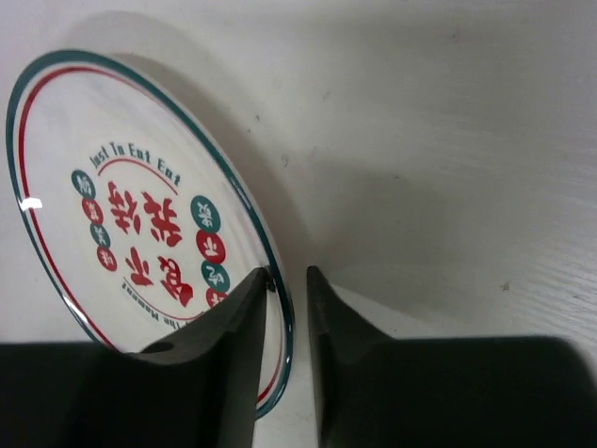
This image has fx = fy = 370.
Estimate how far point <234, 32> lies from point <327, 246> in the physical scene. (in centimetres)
8.4 cm.
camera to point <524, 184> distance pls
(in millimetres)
100 mm.
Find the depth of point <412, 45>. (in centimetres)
10.2 cm.
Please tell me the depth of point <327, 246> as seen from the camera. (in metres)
0.144 m.
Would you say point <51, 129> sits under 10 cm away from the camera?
Nope.
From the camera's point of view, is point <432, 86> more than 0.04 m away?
Yep.
